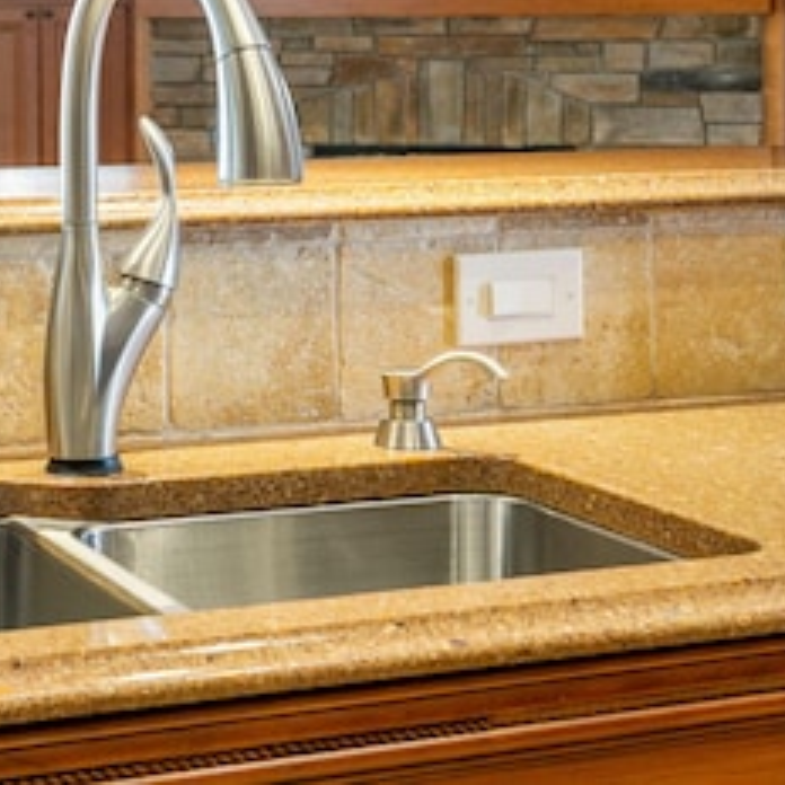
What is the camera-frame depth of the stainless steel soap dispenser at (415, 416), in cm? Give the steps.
Opposite edges: (481, 351), (383, 450)
Real size across the view ≈ 11.9 cm
Size in pixels = √((481 - 383)² + (450 - 351)²) = 139 px
Focal length ≈ 2370 px
Distance = focal length · real size / size in pixels = 2370 · 11.9 / 139 = 202.9 cm
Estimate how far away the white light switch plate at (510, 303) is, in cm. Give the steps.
Opposite edges: (452, 297), (585, 297)
Real size across the view ≈ 12.3 cm
Size in pixels = 585 - 452 = 133 px
Distance = focal length · real size / size in pixels = 2370 · 12.3 / 133 = 219.2 cm
